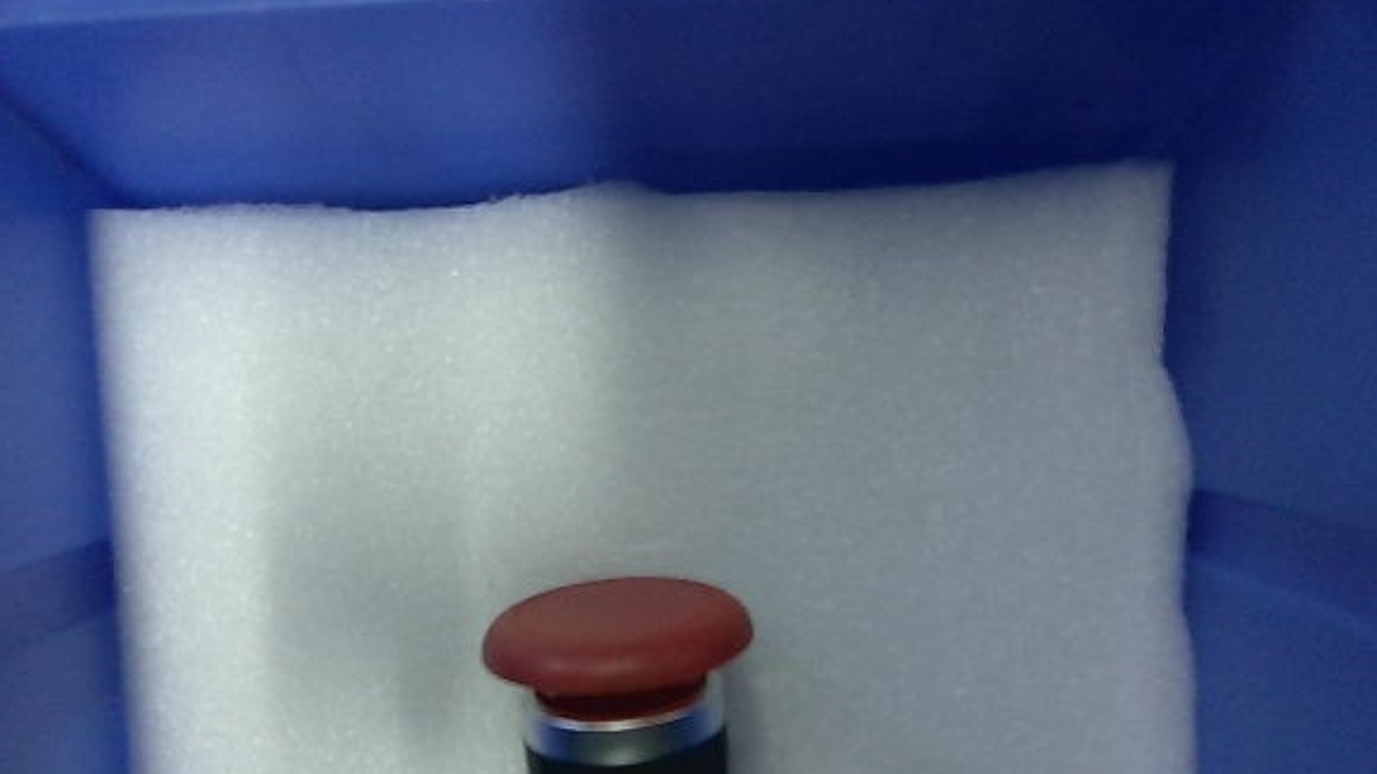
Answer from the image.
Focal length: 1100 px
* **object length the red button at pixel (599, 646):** 0.038 metres
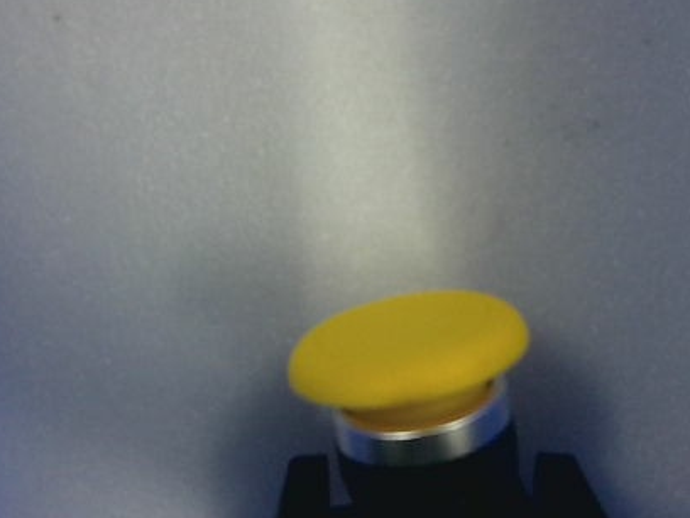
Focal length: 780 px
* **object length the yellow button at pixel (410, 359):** 0.040 metres
